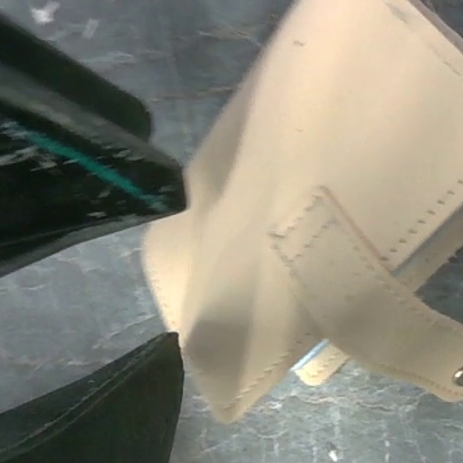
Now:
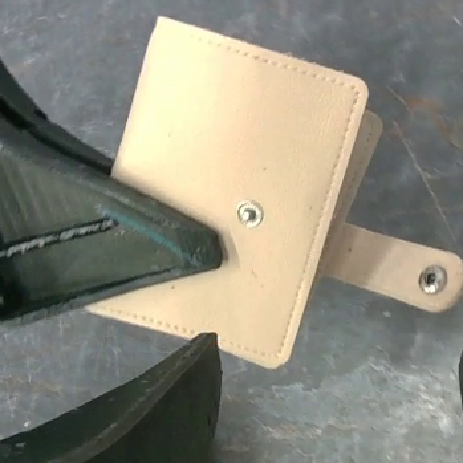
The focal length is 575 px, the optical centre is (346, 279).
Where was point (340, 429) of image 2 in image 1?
[309, 403]
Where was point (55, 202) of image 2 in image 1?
moved
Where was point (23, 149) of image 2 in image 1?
moved
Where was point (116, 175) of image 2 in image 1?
moved
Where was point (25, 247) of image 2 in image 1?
moved
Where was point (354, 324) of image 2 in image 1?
hidden
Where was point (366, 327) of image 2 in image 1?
hidden
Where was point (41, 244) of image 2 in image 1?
moved
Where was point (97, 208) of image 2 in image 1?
moved
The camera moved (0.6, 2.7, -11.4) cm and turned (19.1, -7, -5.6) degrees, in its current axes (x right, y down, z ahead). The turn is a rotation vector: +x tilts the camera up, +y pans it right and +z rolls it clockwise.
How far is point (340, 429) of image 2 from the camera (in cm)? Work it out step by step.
Same point in image 1: (309, 403)
Lens distortion: small
Corrected for the turn = (309, 403) rotated by (-19.1, 7, 5.6) degrees = (356, 626)
Shift in y = 626 − 429 = 197 px
Pixels from centre = 626 − 279 = 347 px
Depth = (focal length × move down − pixels from centre × move ahead) ÷ shift = (575 × 2.7 − 347 × (-11.4)) ÷ 197 = (1552.5 − (-3955.8)) ÷ 197 = 5508.3 ÷ 197 = 28.0 cm
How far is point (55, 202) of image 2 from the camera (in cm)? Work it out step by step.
Same point in image 1: it moved, so can't triangulate
Estimated depth ≈ 18.4 cm
